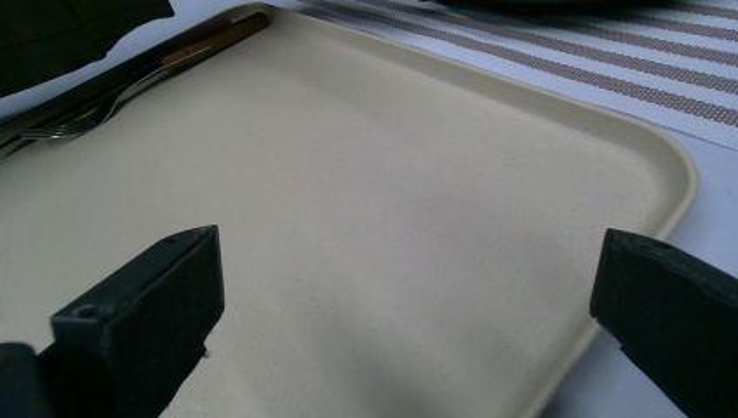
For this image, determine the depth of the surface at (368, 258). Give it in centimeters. 15.6 cm
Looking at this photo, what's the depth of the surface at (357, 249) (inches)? 6.3 in
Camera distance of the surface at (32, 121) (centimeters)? 28.6 cm
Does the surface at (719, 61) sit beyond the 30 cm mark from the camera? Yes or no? no
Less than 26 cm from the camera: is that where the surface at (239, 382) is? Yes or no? yes
